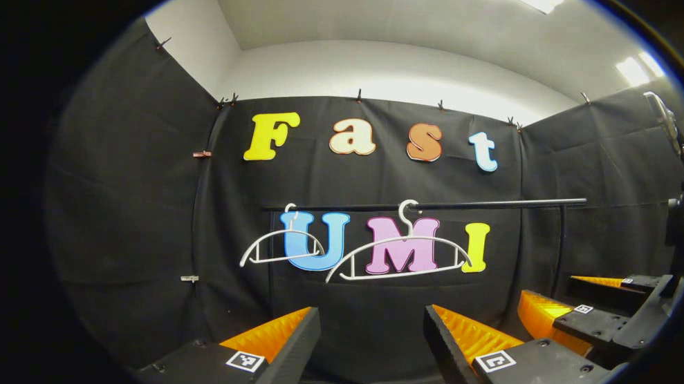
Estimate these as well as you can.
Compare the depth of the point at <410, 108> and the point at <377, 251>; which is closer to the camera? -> the point at <377, 251>
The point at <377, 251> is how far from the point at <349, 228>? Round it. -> ~18 centimetres
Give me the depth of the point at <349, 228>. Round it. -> ~101 centimetres
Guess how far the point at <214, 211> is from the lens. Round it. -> ~105 centimetres
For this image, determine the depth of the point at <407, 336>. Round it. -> ~85 centimetres
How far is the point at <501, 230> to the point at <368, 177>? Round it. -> ~79 centimetres
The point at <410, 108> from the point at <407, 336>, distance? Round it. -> ~143 centimetres
